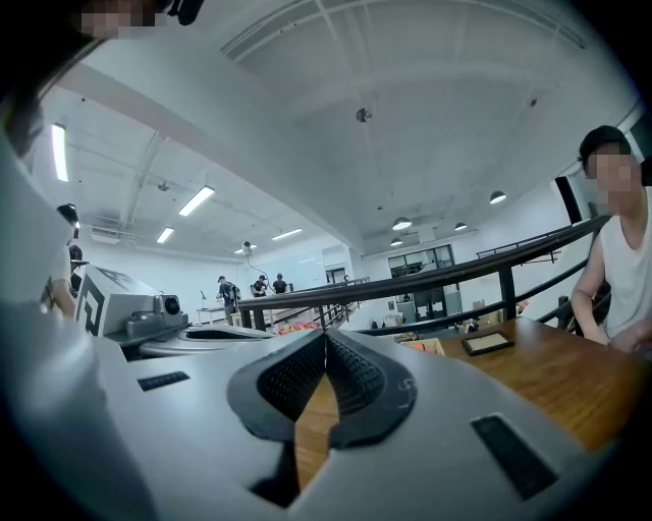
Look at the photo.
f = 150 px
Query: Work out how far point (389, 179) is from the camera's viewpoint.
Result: 3583 mm
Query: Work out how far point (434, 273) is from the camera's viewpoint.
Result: 577 mm
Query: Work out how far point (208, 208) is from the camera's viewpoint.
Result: 3581 mm
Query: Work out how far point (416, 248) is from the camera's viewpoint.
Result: 5933 mm
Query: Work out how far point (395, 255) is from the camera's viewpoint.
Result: 6142 mm
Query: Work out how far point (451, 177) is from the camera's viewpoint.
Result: 3459 mm
